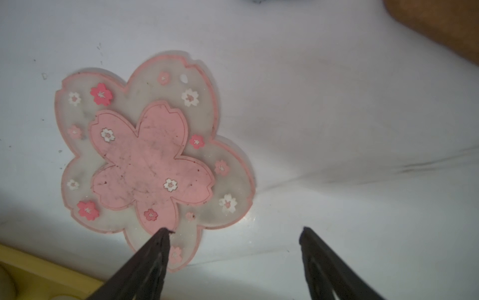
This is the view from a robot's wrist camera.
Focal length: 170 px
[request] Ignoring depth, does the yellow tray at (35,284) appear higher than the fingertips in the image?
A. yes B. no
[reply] B
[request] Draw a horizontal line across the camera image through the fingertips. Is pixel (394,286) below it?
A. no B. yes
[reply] B
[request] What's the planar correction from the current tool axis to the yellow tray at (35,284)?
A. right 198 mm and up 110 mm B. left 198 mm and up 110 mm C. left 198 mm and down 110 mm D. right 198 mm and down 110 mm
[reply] C
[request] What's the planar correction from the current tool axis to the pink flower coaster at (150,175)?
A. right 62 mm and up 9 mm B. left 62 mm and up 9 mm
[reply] B
